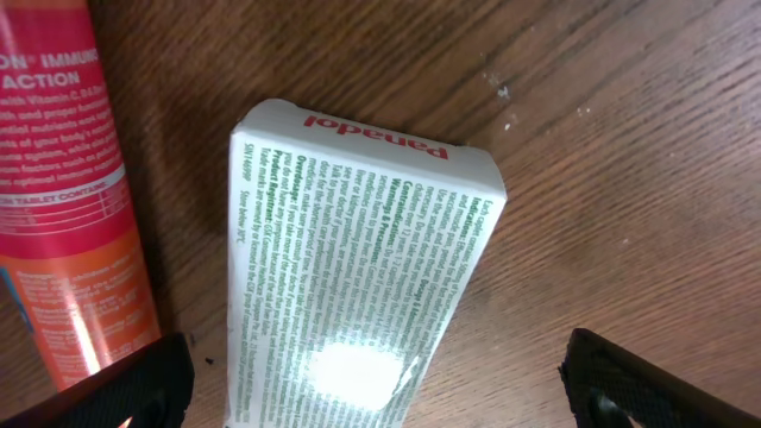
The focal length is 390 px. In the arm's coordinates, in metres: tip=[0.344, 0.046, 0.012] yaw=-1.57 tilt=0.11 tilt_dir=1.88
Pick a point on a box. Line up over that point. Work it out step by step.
Box: pixel (356, 310)
Going straight down, the gripper lands at: (378, 351)
Gap right in the picture ≈ -0.004 m
Gap up in the picture ≈ 0.018 m
Picture right, in the arm's axes = (cos(yaw), sin(yaw)) = (cos(-1.57), sin(-1.57)) = (0.001, -1.000)
Picture up, in the arm's axes = (-sin(yaw), cos(yaw)) = (1.000, 0.001)
Move = gap right * picture right + gap up * picture up = -0.004 * (0.001, -1.000) + 0.018 * (1.000, 0.001) = (0.018, 0.004) m
New position = tip + move = (0.344, 0.046) + (0.018, 0.004) = (0.362, 0.050) m
Distance to move = sqrt(0.018^2 + 0.004^2) = 0.018 m
Already lined up (within 0.02 m)? 0.018 < 0.02, so yes
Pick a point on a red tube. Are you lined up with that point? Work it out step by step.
Red tube: pixel (71, 203)
Going straight down, the gripper lands at: (378, 351)
Gap right in the picture ≈ -0.063 m
Gap up in the picture ≈ 0.039 m
Picture right, in the arm's axes = (cos(yaw), sin(yaw)) = (cos(-1.57), sin(-1.57)) = (0.001, -1.000)
Picture up, in the arm's axes = (-sin(yaw), cos(yaw)) = (1.000, 0.001)
Move = gap right * picture right + gap up * picture up = -0.063 * (0.001, -1.000) + 0.039 * (1.000, 0.001) = (0.039, 0.063) m
New position = tip + move = (0.344, 0.046) + (0.039, 0.063) = (0.383, 0.109) m
Distance to move = sqrt(0.039^2 + 0.063^2) = 0.074 m
Lined up (within 0.02 m)? 0.074 >= 0.02, so no
